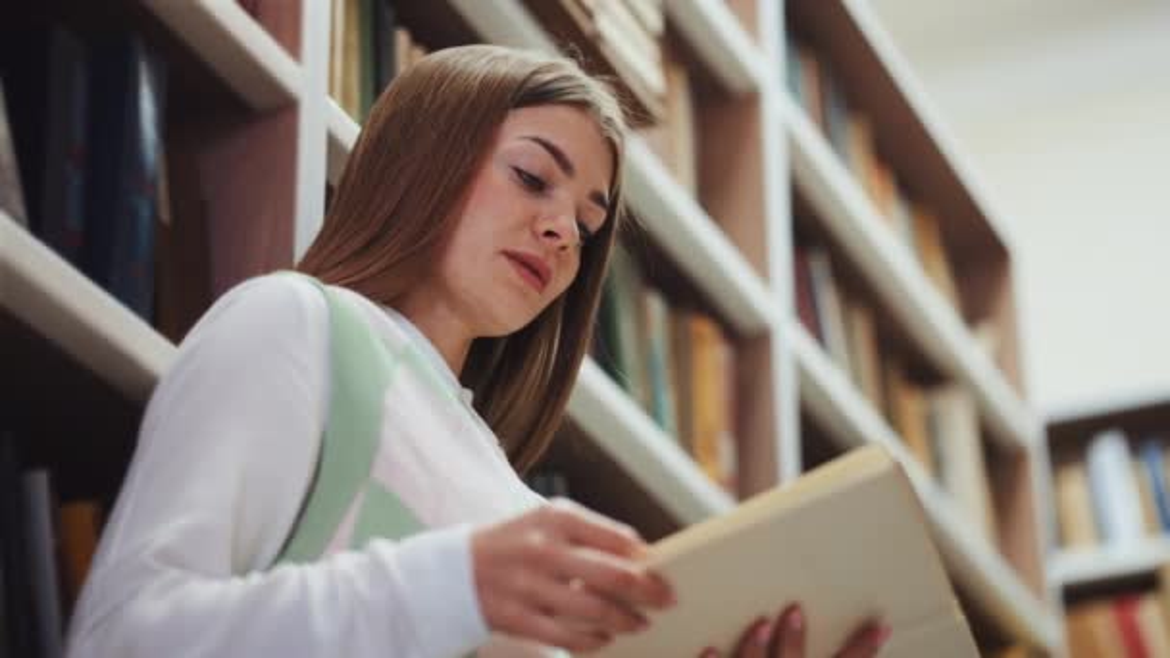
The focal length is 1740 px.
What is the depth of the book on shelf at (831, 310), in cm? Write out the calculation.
Opposite edges: (820, 249), (842, 369)
Actual span ≈ 20.1 cm
Span in pixels = √((842 - 820)² + (369 - 249)²) = 122 px
Distance from the camera = focal length · actual span / span in pixels = 1740 · 20.1 / 122 = 286.7 cm
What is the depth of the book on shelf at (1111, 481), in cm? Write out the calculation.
Opposite edges: (1103, 432), (1125, 546)
Actual span ≈ 24.1 cm
Span in pixels = √((1125 - 1103)² + (546 - 432)²) = 116 px
Distance from the camera = focal length · actual span / span in pixels = 1740 · 24.1 / 116 = 361.5 cm
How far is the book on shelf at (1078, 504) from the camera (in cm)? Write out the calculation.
Opposite edges: (1064, 464), (1081, 547)
Actual span ≈ 17.9 cm
Span in pixels = √((1081 - 1064)² + (547 - 464)²) = 85 px
Distance from the camera = focal length · actual span / span in pixels = 1740 · 17.9 / 85 = 366.4 cm
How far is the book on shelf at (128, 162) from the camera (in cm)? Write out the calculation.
Opposite edges: (128, 37), (120, 301)
Actual span ≈ 21.4 cm
Span in pixels = √((128 - 120)² + (301 - 37)²) = 264 px
Distance from the camera = focal length · actual span / span in pixels = 1740 · 21.4 / 264 = 141.0 cm
